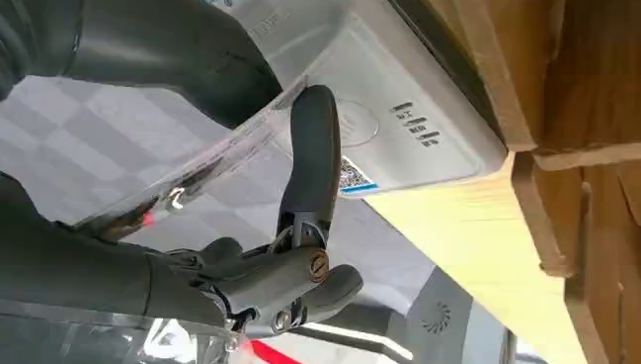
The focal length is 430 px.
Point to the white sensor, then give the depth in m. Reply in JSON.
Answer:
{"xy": [381, 102], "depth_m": 0.133}

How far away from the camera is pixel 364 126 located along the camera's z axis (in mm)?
145

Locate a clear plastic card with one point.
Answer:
[193,165]

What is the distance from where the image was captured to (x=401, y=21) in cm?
11.6

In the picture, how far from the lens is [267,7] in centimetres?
11.9

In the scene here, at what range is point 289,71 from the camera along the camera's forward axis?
13.0cm

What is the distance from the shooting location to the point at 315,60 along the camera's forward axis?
4.95 inches

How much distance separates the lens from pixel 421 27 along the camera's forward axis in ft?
0.399
